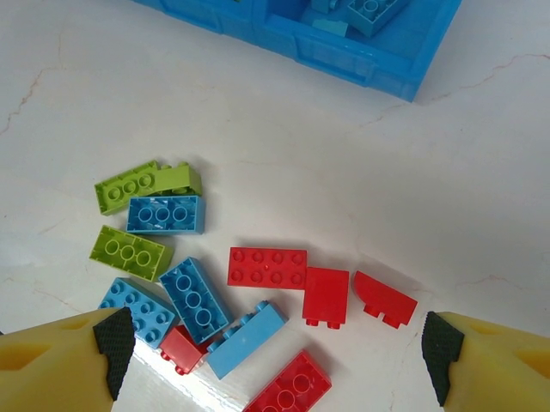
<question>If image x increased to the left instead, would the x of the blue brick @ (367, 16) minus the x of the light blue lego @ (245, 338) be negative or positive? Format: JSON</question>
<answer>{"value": "negative"}</answer>
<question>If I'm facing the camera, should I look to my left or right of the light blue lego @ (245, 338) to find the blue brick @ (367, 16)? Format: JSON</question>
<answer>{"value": "left"}</answer>
